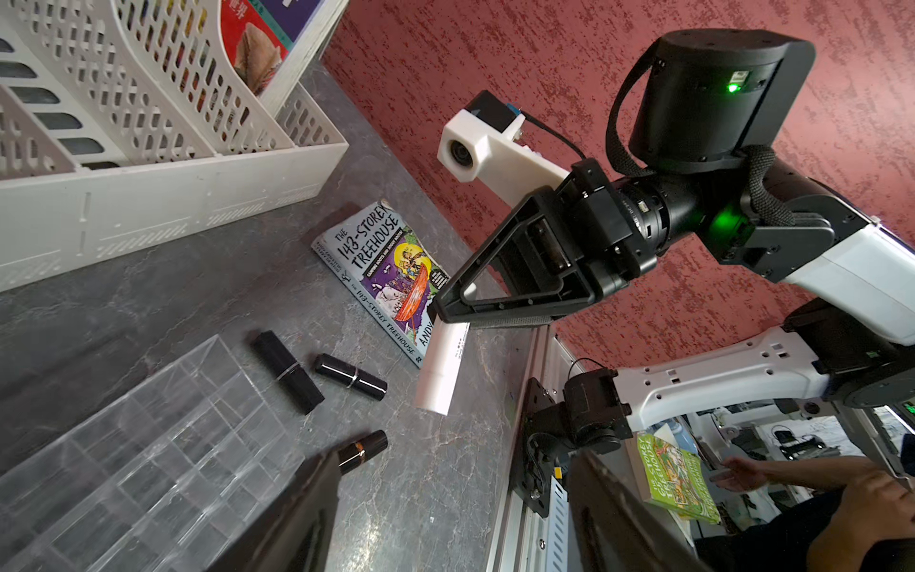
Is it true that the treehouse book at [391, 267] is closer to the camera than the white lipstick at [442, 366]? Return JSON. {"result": "no"}
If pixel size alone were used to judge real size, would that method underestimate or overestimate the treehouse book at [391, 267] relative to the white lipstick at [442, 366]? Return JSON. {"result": "underestimate"}
